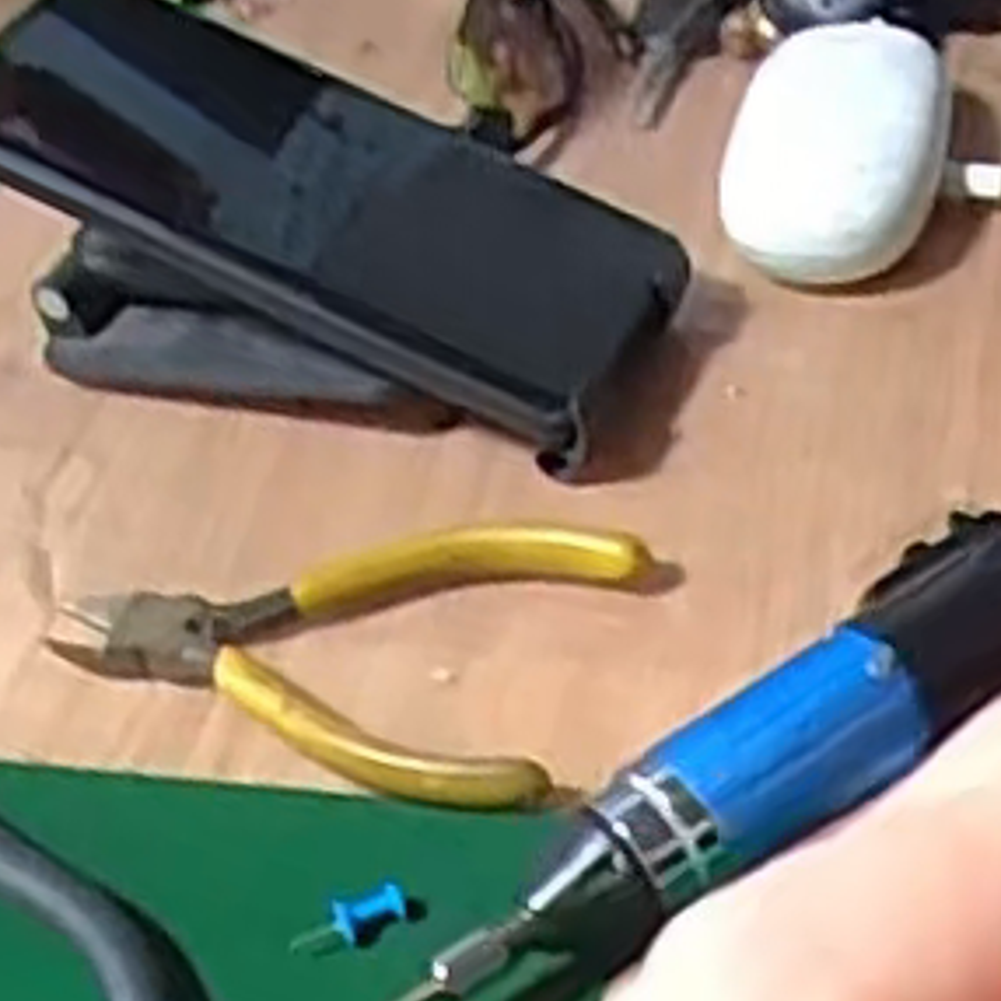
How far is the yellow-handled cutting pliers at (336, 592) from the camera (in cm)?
42.8
